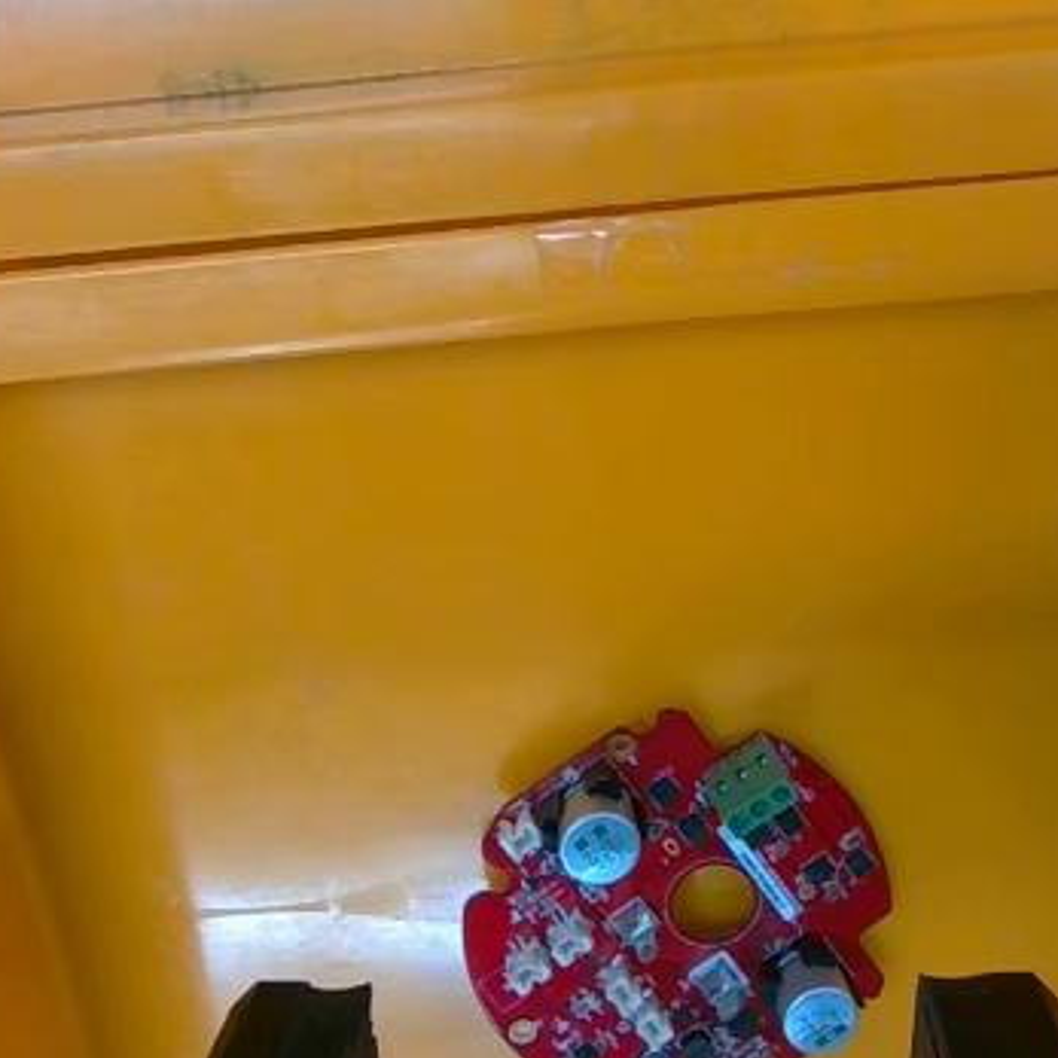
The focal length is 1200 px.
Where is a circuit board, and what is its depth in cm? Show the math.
Position in the image: (678, 952)
Opposite edges: (507, 1041), (853, 801)
Size in pixels = √((853 − 507)² + (1041 − 801)²) = 421 px
Physical size ≈ 9.0 cm
Depth = focal length × physical size ÷ size in pixels = 1200 × 9.0 ÷ 421 = 25.7 cm
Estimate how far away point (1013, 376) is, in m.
0.229
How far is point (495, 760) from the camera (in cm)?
25.6
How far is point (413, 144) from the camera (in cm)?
15.4
